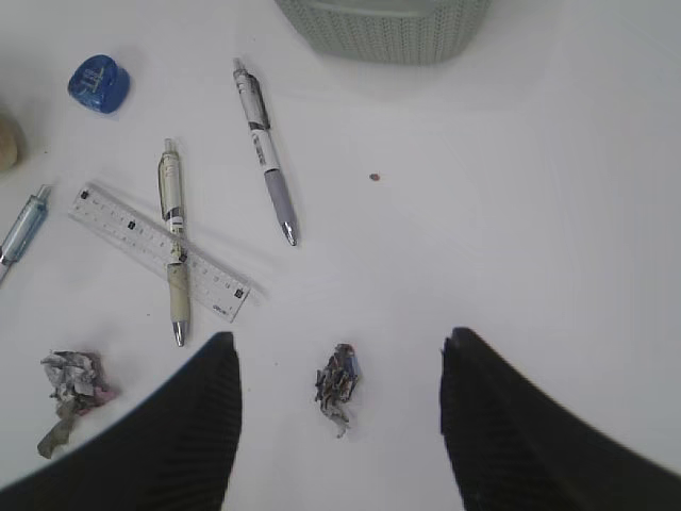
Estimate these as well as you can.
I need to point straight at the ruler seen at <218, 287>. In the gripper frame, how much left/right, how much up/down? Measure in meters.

Shift 0.075 m to the left and 0.100 m down.

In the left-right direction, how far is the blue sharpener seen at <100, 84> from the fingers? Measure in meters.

From here, 0.170 m to the left.

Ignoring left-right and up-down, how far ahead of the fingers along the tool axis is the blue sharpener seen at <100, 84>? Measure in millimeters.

Close to 306 mm.

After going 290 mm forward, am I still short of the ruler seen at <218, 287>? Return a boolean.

False

